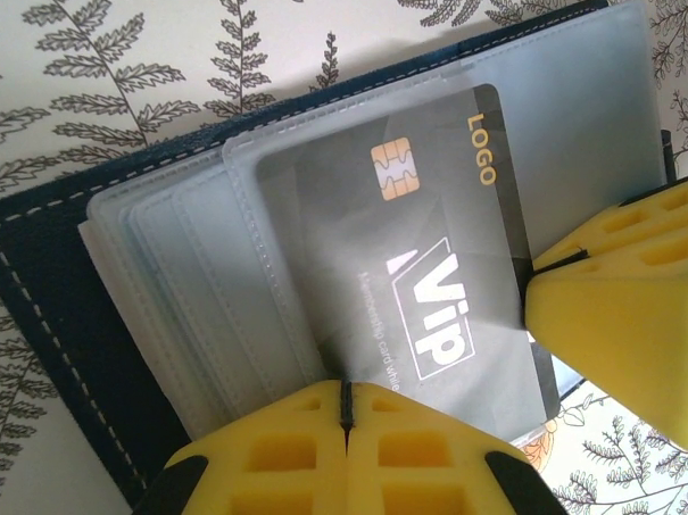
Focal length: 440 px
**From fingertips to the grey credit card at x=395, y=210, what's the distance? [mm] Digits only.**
42

